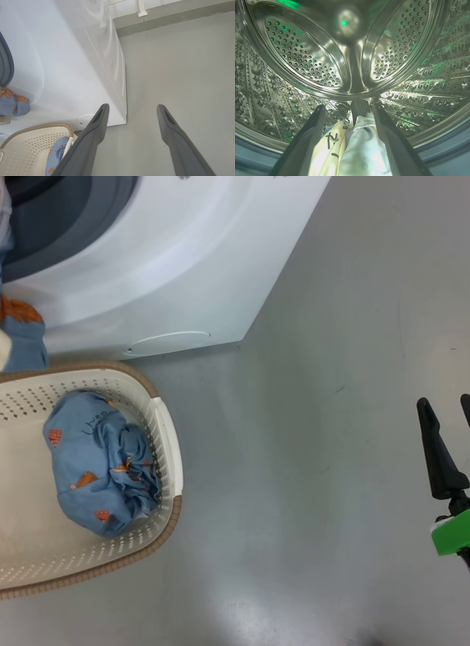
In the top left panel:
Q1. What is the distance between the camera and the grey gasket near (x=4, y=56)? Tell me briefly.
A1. The camera is separated from the grey gasket near (x=4, y=56) by 24.4cm.

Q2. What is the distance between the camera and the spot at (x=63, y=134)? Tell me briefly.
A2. The camera is separated from the spot at (x=63, y=134) by 41.8cm.

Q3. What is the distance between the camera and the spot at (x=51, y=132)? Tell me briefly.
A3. The camera is separated from the spot at (x=51, y=132) by 41.7cm.

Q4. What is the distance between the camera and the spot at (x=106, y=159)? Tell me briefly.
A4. The camera is separated from the spot at (x=106, y=159) by 39.7cm.

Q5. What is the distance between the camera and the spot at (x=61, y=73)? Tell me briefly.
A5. The camera is separated from the spot at (x=61, y=73) by 24.6cm.

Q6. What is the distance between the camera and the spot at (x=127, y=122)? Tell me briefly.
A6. The camera is separated from the spot at (x=127, y=122) by 44.6cm.

